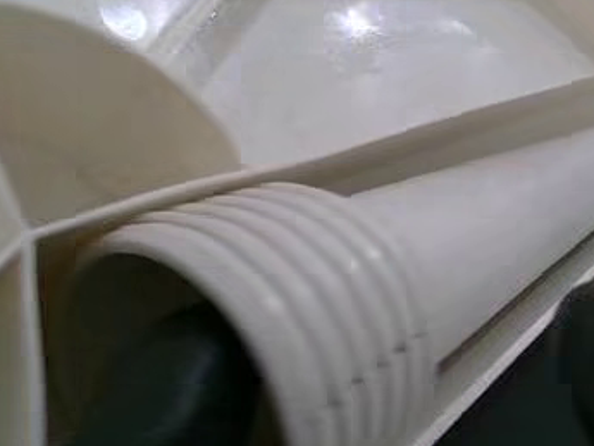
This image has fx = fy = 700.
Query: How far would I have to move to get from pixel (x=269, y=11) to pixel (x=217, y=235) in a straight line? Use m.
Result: ~0.112 m
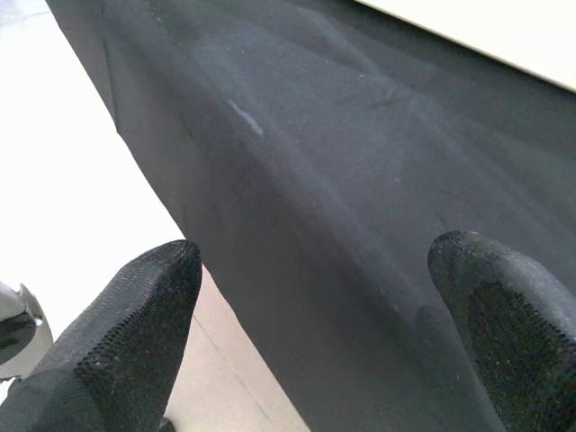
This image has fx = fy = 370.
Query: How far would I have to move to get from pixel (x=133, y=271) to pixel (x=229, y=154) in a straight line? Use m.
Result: ~0.097 m
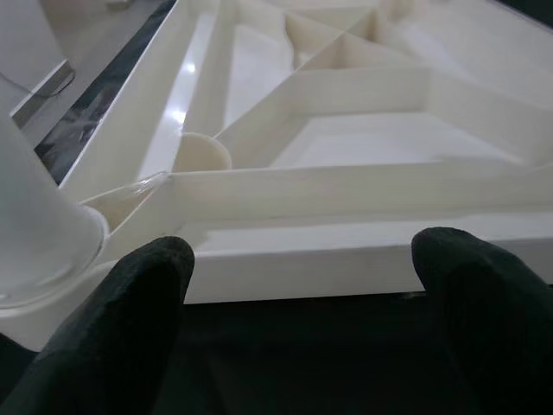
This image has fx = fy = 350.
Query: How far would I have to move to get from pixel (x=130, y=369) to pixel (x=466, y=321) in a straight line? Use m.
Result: ~0.070 m
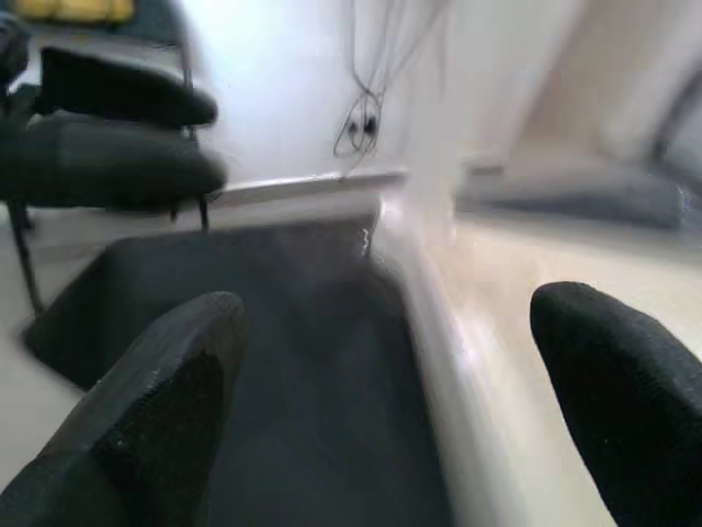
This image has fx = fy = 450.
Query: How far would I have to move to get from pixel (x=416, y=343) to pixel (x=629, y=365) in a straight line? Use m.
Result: ~0.224 m
